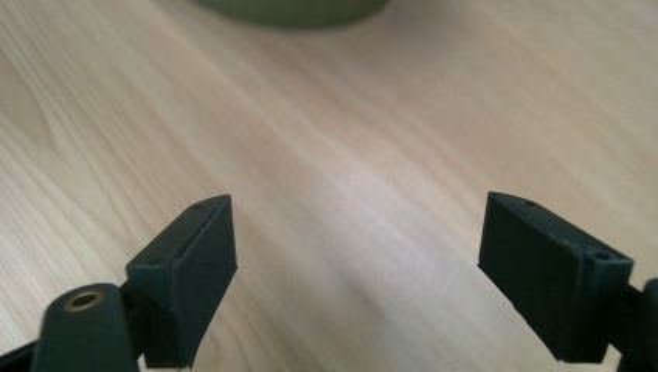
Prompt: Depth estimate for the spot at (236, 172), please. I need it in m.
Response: About 0.141 meters from the camera.

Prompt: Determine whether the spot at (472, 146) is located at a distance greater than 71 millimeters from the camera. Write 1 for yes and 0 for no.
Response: 1

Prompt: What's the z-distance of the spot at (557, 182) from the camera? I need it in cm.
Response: The camera is 17.8 centimeters from the spot at (557, 182).

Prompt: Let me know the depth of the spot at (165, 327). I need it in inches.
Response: It's about 2.5 inches away.

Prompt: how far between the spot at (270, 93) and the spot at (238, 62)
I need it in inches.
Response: Roughly 0.9 inches.

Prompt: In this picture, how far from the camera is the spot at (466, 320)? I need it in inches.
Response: Maybe 5.4 inches.

